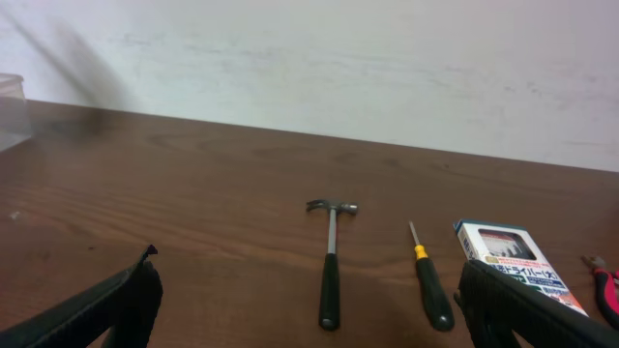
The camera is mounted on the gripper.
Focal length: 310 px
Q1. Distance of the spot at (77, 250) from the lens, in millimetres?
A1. 318 mm

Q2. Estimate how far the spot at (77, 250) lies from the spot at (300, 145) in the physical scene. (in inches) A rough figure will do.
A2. 14 in

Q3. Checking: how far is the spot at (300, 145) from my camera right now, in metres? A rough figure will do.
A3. 0.58 m

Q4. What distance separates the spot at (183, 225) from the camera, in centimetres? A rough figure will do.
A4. 36 cm

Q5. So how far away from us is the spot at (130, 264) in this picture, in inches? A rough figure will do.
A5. 12 in

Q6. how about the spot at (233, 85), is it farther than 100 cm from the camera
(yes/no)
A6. No

